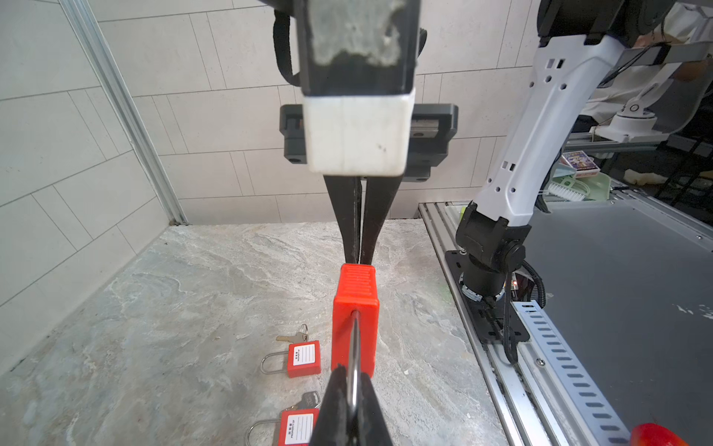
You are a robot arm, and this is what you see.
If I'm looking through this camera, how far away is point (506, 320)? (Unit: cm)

34.6cm.

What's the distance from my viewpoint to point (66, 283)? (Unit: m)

Depth: 0.493m.

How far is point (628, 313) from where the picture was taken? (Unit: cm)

The depth is 39.4cm.

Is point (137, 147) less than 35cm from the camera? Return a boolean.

False

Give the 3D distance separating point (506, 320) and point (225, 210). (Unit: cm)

Around 74.2cm.

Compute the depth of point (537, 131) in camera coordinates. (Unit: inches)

11.4in from the camera.

